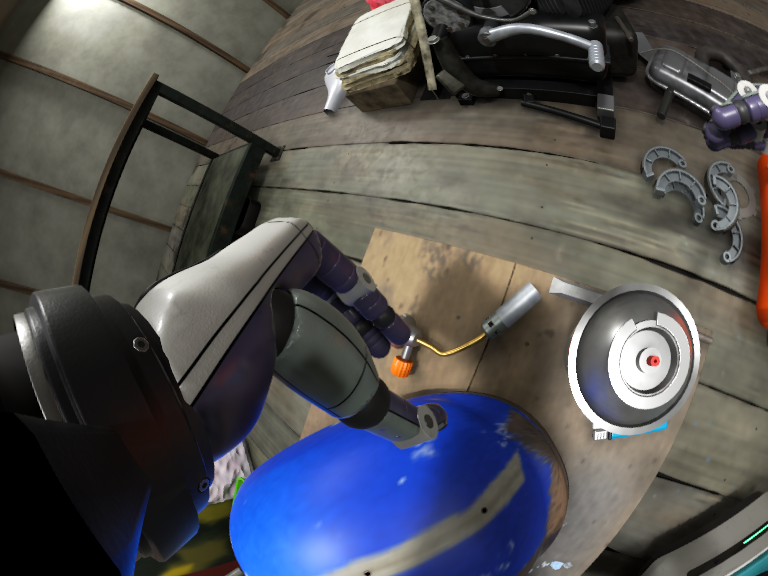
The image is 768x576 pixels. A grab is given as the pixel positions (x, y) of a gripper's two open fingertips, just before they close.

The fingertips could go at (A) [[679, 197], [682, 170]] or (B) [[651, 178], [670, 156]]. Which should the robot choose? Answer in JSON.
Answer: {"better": "A", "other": "slips"}

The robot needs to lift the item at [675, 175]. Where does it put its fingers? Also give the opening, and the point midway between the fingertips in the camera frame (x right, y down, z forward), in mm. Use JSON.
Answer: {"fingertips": [[685, 211], [709, 225]], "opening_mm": 58, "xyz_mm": [570, -126, 307]}

